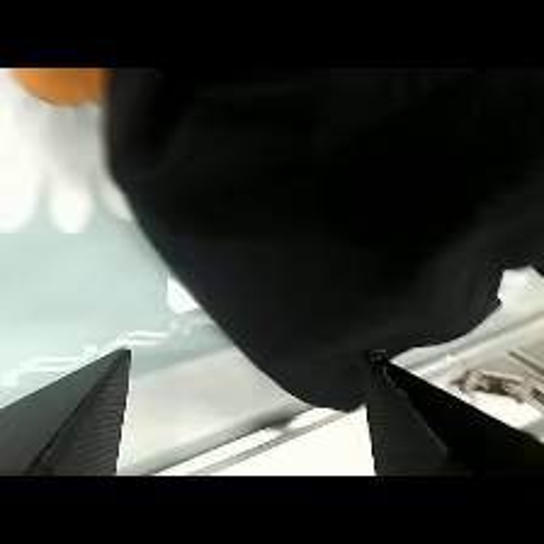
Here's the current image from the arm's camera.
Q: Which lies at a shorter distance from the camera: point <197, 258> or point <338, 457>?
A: point <197, 258>
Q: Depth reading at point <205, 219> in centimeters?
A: 22.2 cm
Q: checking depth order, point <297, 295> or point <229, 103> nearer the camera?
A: point <229, 103>
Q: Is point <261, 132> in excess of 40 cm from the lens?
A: no
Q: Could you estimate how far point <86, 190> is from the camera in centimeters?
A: 19.9 cm
